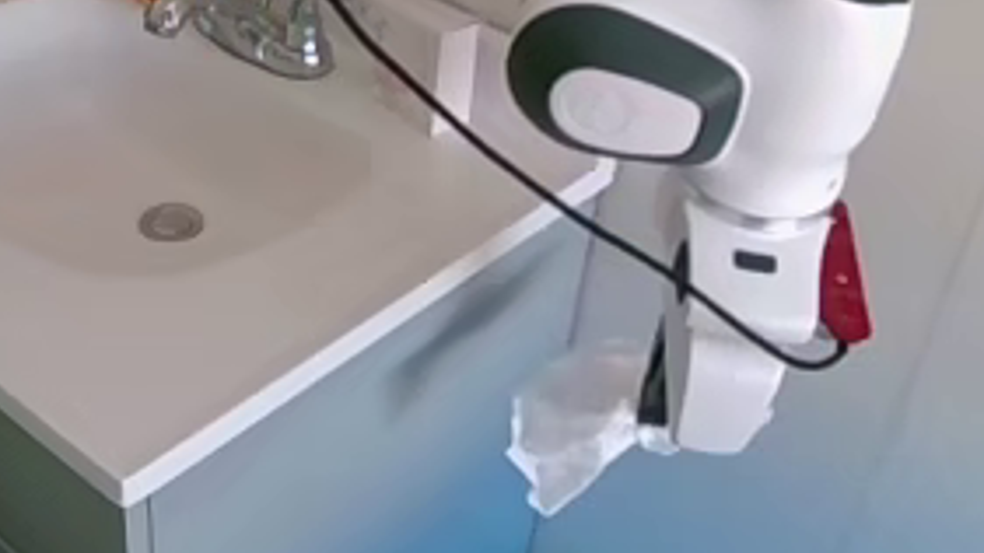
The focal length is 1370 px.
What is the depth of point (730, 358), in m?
0.665
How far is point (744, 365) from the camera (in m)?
0.665
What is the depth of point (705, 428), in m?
0.689
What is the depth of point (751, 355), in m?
0.664
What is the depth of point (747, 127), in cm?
63.1
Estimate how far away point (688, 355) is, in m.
0.669
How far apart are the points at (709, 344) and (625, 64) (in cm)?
15.3
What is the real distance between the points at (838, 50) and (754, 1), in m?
0.042
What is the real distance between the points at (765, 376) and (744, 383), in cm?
1.0
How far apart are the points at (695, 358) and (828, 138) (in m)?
0.122
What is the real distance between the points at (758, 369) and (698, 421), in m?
0.043
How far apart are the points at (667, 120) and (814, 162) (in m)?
0.081
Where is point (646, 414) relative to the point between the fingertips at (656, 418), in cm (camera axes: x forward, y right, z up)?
-1.5, -1.0, 0.4
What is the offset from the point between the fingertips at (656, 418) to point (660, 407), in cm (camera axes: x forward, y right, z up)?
-2.4, -0.4, 1.0
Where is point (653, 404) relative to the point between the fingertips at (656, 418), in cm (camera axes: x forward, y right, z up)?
-2.6, -0.8, 1.2
